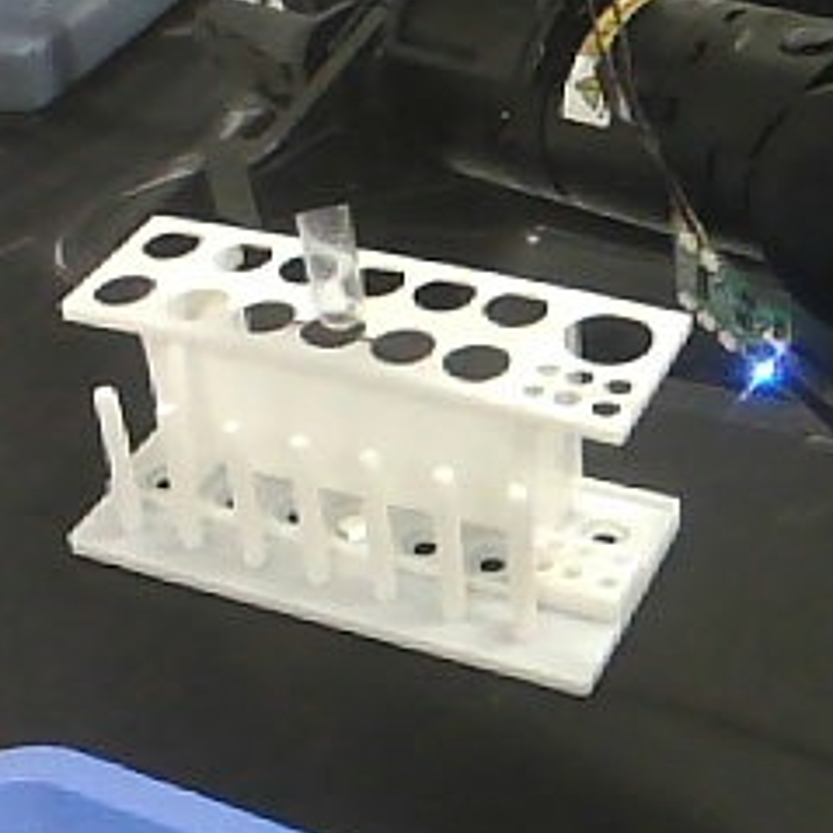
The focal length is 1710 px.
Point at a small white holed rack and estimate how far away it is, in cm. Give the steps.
Pixel: (371, 479)
Endpoints: (324, 623), (405, 258)
Size in pixels = sqrt((405 - 324)**2 + (623 - 258)**2) = 374 px
True size ~ 13.6 cm
Depth = focal length * true size / size in pixels = 1710 * 13.6 / 374 = 62.2 cm
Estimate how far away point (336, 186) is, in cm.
50.3
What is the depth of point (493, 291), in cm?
60.6
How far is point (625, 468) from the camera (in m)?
0.677
